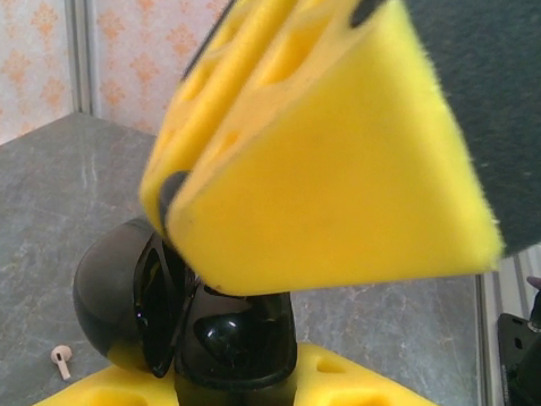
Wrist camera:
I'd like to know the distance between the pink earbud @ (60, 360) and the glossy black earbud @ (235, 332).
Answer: approx. 36.0 cm
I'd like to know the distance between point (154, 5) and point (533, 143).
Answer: approx. 76.6 cm
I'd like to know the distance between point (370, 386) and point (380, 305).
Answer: approx. 45.6 cm
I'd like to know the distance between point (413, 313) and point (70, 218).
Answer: approx. 42.1 cm
